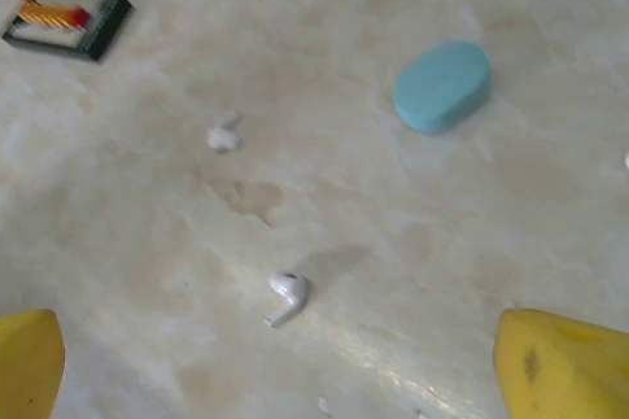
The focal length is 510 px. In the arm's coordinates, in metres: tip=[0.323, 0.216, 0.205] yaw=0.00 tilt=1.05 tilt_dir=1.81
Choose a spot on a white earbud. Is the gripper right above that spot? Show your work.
White earbud: pixel (295, 287)
Going straight down, the gripper lands at: (431, 405)
Gap right in the image ≈ -0.064 m
Gap up in the image ≈ 0.062 m
Image right, in the arm's axes = (cos(yaw), sin(yaw)) = (cos(0.00), sin(0.00)) = (1.000, 0.000)
Image up, in the arm's axes = (-sin(yaw), cos(yaw)) = (0.000, 1.000)
Move = gap right × image right + gap up × image up = -0.064 × (1.000, 0.000) + 0.062 × (0.000, 1.000) = (-0.064, 0.062) m
Target = tip + move = (0.323, 0.216) + (-0.064, 0.062) = (0.259, 0.278) m
Length of the move = √((-0.064)² + 0.062²) = 0.089 m
Lined up (within 0.02 m)? 0.089 ≥ 0.02, so no
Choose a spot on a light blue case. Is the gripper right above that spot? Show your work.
Light blue case: pixel (445, 86)
Going straight down, the gripper lands at: (431, 405)
Gap right in the image ≈ 0.038 m
Gap up in the image ≈ 0.161 m
Image right, in the arm's axes = (cos(yaw), sin(yaw)) = (cos(0.00), sin(0.00)) = (1.000, 0.000)
Image up, in the arm's axes = (-sin(yaw), cos(yaw)) = (0.000, 1.000)
Move = gap right × image right + gap up × image up = 0.038 × (1.000, 0.000) + 0.161 × (0.000, 1.000) = (0.038, 0.161) m
Target = tip + move = (0.323, 0.216) + (0.038, 0.161) = (0.361, 0.377) m
Length of the move = √(0.038² + 0.161²) = 0.165 m
Lined up (within 0.02 m)? 0.165 ≥ 0.02, so no
